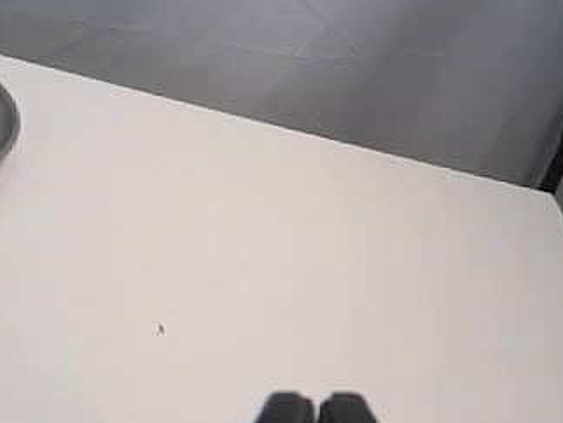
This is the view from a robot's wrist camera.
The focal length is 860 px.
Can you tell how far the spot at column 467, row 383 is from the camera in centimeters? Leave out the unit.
44.9
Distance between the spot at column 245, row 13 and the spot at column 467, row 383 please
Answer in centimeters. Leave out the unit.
72.5
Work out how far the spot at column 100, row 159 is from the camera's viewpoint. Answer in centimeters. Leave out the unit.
55.7
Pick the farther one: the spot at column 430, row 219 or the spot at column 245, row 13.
spot at column 245, row 13
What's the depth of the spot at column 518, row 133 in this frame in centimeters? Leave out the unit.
113.9
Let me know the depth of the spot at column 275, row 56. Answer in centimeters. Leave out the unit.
109.5
